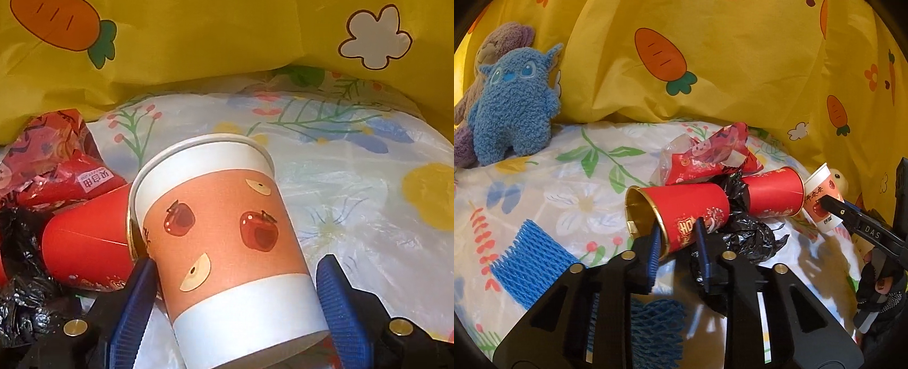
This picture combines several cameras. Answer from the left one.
What's the distance to the apple-print paper cup @ 233,256 from the camera position?
a: 10.0 centimetres b: 6.9 centimetres
=> a
Along the viewing direction, how far away is pixel 401,62?
a: 12.3 centimetres b: 24.9 centimetres
=> b
From the camera, how far is pixel 418,46?
a: 13.1 centimetres b: 7.4 centimetres c: 23.3 centimetres d: 41.3 centimetres
=> c
Find the distance between pixel 333,245 and the apple-print paper cup @ 233,256.
a: 1.1 centimetres b: 11.4 centimetres c: 2.4 centimetres d: 5.2 centimetres
=> b
